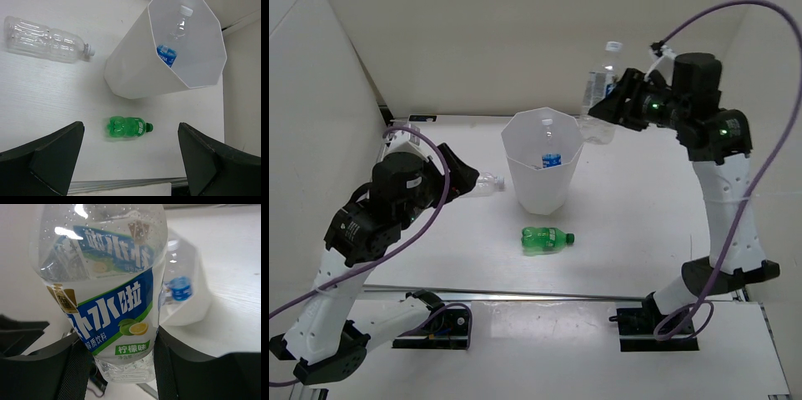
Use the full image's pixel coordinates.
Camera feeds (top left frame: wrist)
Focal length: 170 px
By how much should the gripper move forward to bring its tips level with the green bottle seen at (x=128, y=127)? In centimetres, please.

18

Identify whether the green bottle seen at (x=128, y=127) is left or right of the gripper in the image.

left

